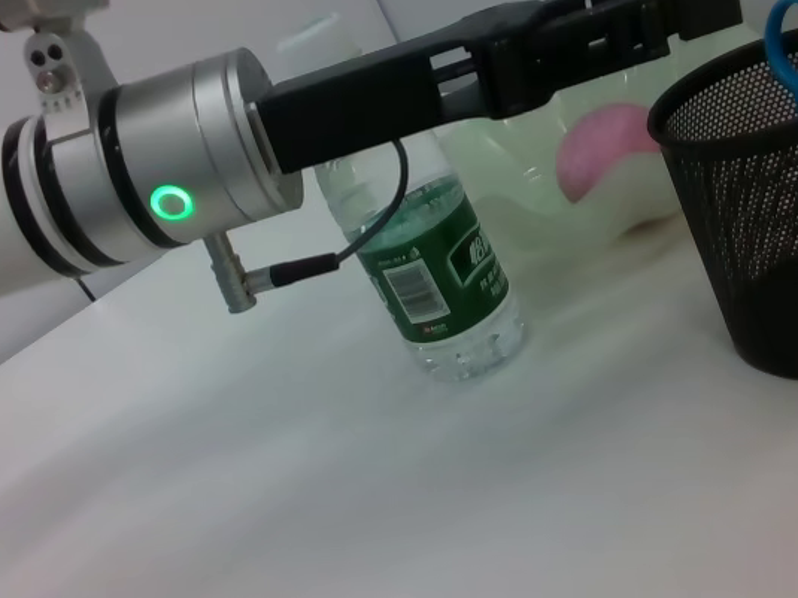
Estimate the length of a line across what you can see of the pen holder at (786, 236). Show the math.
Physical size ~ 11.7 cm
Edges: (769, 67), (769, 372)
Apparent size = 372 - 67 = 305 px
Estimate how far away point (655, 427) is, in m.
0.352
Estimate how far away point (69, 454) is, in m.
0.579
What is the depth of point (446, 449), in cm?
40.0
